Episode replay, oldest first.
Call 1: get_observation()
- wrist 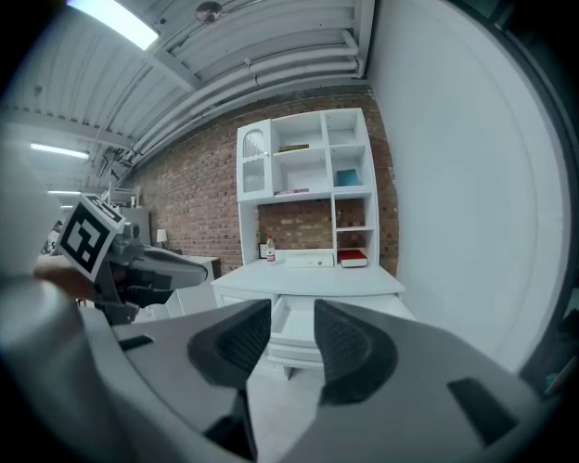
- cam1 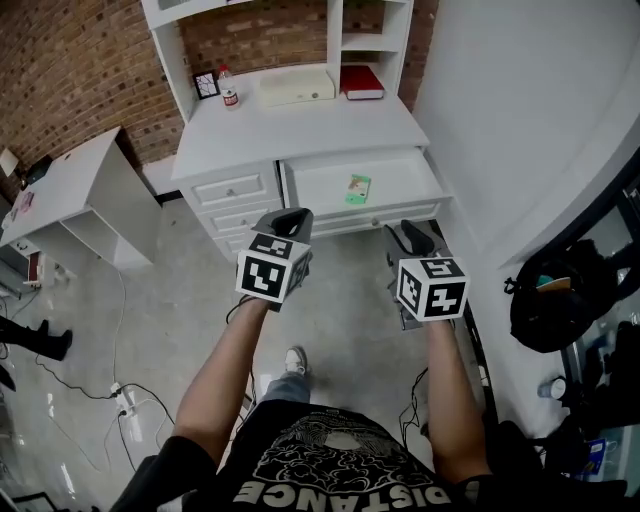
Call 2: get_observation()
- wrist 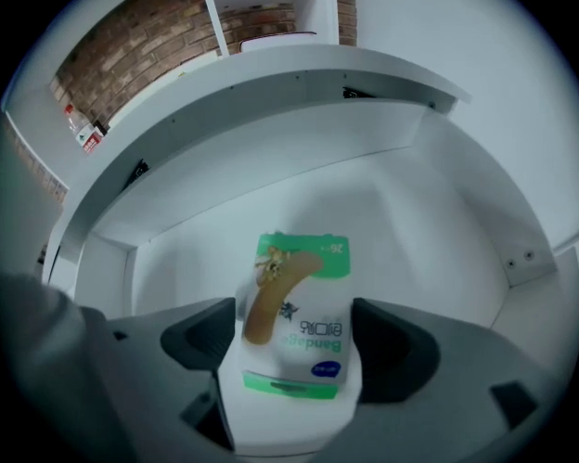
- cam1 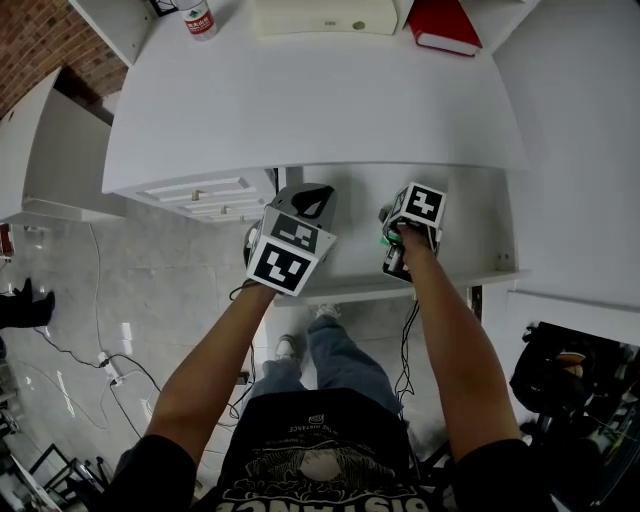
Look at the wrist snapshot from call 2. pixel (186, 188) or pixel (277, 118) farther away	Pixel (186, 188)
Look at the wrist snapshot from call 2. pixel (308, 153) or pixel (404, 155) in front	Pixel (308, 153)
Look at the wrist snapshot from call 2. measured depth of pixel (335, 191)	0.5ft
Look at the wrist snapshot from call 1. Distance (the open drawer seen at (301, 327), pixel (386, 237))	3.5ft
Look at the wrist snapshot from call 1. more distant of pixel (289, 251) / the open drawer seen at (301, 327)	Pixel (289, 251)
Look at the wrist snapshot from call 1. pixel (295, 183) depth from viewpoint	4.0ft
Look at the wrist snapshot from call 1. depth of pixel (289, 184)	4.0ft
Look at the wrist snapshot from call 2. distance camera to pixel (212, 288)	0.4ft
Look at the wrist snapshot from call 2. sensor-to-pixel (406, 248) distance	0.4ft
